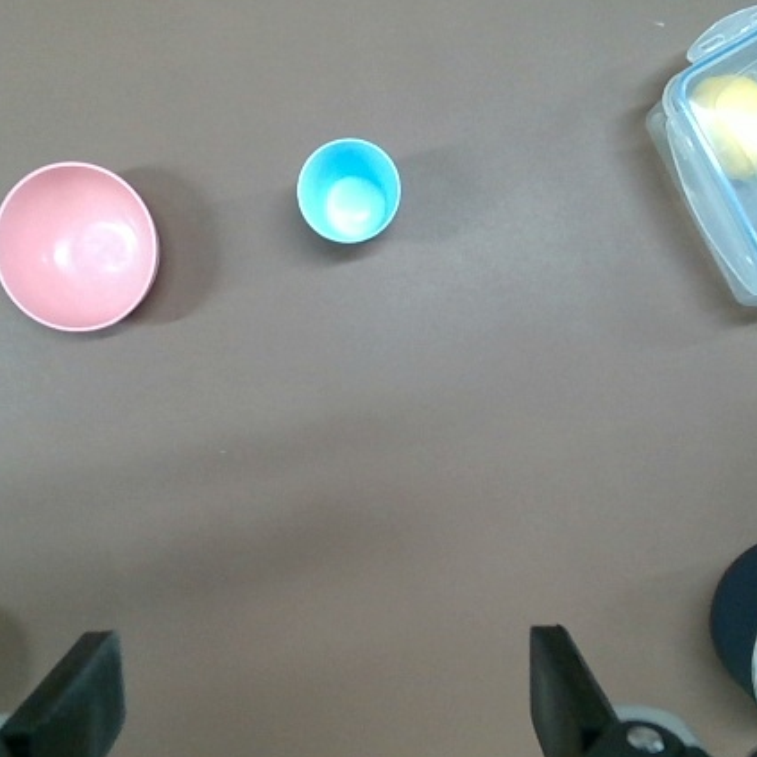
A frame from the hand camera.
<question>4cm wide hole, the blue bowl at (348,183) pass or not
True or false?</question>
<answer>False.</answer>
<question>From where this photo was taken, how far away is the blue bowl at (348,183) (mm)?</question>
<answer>It's 575mm away.</answer>
